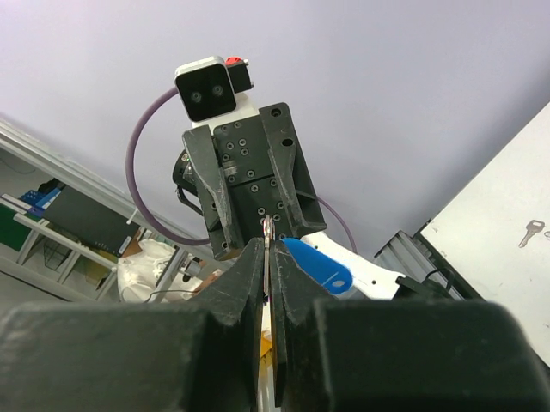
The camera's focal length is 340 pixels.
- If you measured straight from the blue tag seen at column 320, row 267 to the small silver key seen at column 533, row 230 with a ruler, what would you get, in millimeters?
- approx 553 mm
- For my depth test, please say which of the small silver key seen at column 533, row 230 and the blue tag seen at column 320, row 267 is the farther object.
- It would be the small silver key.
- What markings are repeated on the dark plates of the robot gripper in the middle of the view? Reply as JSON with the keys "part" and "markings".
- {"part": "dark gripper plates", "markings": "small round screws or holes"}
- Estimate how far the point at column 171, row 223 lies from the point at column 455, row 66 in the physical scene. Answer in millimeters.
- Around 674 mm.
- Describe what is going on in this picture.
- A dark gripper at the bottom edge is close to a thin metallic item seen edge-on, with a flat blue piece beside it. Facing it is another robot arm with a dark gripper, a boxy end and a purple cable. A white tabletop with a small key on it is at the right, and metal framing and assorted clutter are at the left.
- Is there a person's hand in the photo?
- No, none is visible.
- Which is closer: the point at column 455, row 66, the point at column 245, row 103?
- Should be the point at column 245, row 103.
